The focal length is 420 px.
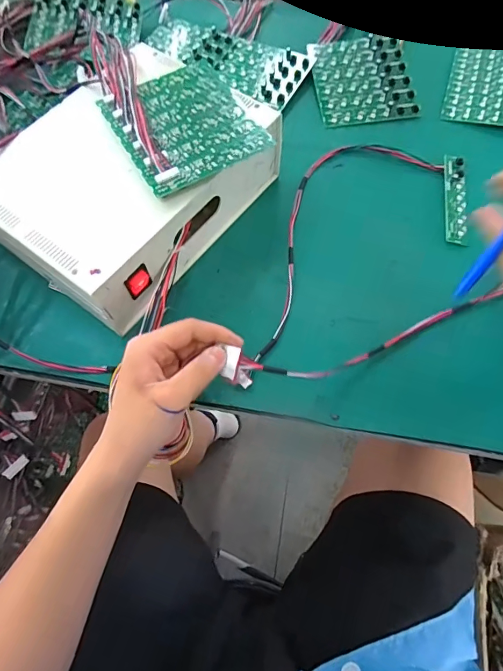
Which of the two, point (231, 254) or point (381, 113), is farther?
point (381, 113)

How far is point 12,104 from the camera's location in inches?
18.65

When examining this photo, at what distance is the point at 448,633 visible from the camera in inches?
16.58

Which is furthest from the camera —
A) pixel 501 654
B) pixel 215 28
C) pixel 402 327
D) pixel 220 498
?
pixel 220 498

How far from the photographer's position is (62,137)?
0.394m

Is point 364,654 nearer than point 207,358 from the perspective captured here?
No

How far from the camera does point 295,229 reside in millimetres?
441

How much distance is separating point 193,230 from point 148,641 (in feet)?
1.593

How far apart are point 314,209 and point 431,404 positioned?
234mm

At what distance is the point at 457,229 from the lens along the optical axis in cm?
43.3

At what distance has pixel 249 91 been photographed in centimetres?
51.8

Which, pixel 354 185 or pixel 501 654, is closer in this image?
pixel 354 185

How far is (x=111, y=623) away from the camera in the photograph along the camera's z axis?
496 millimetres

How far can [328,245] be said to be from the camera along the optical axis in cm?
43.6

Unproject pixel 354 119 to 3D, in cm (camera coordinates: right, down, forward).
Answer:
(12.5, -26.2, 50.4)

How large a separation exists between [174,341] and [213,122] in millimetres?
216

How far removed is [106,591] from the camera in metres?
0.505

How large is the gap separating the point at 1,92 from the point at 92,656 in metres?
0.651

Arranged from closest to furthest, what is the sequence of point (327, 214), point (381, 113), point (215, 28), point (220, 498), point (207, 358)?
point (207, 358)
point (327, 214)
point (381, 113)
point (215, 28)
point (220, 498)

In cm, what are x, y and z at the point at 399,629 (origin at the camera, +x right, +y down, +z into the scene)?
(14.9, 29.5, 41.7)

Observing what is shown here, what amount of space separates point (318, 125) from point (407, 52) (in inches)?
6.39

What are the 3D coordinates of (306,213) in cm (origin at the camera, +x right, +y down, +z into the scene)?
(5.9, -13.2, 45.1)

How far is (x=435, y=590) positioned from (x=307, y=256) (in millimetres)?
370
